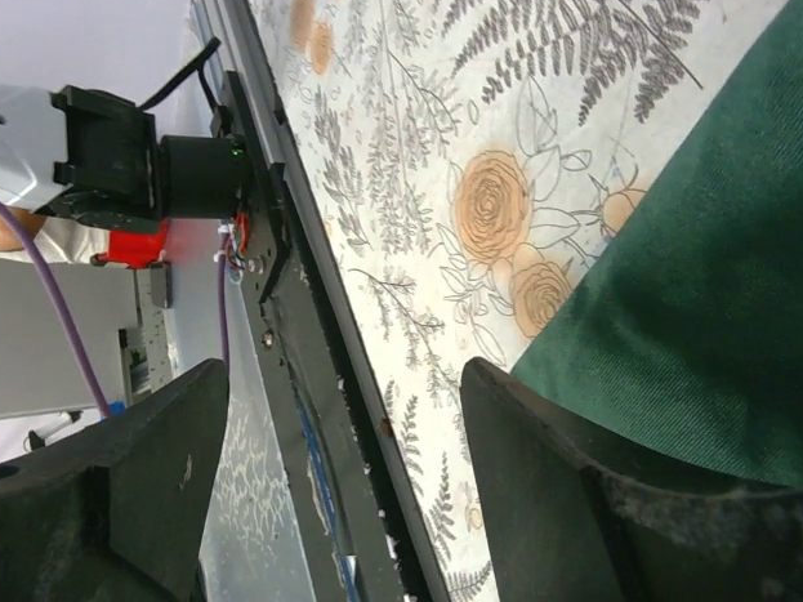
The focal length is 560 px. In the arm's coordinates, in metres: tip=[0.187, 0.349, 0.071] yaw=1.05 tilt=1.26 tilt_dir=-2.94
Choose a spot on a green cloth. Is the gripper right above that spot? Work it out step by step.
Green cloth: at (712, 347)
Where the gripper would land: (526, 348)
Gap right in the picture ≈ 0.057 m
Gap up in the picture ≈ 0.009 m
Picture right, in the arm's axes = (cos(yaw), sin(yaw)) = (cos(1.05), sin(1.05)) = (0.498, 0.867)
Picture up, in the arm's axes = (-sin(yaw), cos(yaw)) = (-0.867, 0.498)
Move = gap right × picture right + gap up × picture up = 0.057 × (0.498, 0.867) + 0.009 × (-0.867, 0.498) = (0.021, 0.054) m
Goal = tip + move = (0.187, 0.349) + (0.021, 0.054) = (0.208, 0.403) m
Distance to move = √(0.021² + 0.054²) = 0.058 m
Lined up (within 0.02 m)? 0.058 ≥ 0.02, so no
